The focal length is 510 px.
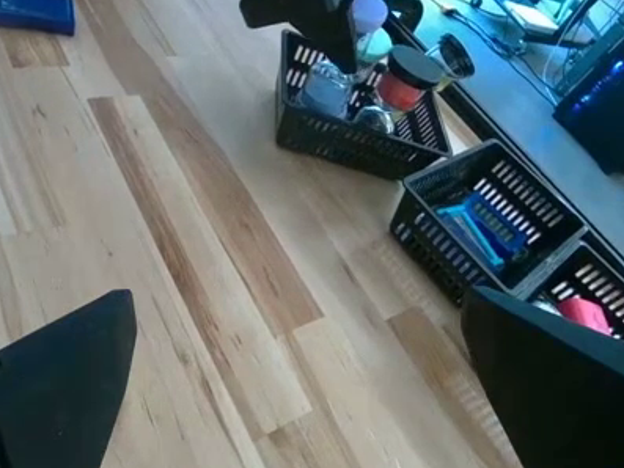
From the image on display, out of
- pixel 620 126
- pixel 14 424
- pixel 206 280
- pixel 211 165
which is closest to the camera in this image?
pixel 14 424

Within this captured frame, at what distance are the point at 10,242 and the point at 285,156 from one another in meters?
0.23

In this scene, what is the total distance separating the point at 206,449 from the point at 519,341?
220 millimetres

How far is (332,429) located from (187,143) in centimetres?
23.5

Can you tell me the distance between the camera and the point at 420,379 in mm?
356

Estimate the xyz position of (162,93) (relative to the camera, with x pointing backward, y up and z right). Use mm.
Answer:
(-418, 120, -127)

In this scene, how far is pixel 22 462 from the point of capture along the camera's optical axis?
6.2 centimetres

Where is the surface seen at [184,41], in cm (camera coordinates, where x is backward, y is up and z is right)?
(-47.4, 18.6, -12.3)

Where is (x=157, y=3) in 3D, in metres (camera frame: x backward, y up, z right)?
(-0.493, 0.233, -0.156)

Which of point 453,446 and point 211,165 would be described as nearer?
point 453,446

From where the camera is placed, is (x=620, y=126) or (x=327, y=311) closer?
(x=327, y=311)

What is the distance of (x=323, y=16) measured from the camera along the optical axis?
0.905 ft

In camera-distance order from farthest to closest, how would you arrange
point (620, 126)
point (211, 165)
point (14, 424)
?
point (620, 126)
point (211, 165)
point (14, 424)

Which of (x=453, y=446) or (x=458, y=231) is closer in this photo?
(x=453, y=446)

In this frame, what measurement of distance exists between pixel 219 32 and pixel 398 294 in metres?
0.32

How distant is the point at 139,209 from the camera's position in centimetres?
33.9

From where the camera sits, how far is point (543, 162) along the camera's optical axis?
2.49 m

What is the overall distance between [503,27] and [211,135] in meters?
3.30

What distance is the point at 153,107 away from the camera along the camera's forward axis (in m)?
0.40

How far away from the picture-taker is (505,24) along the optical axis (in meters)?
3.21

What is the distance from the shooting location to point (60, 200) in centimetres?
31.6

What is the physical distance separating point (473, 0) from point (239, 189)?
11.352 feet

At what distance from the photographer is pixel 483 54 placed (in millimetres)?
2997
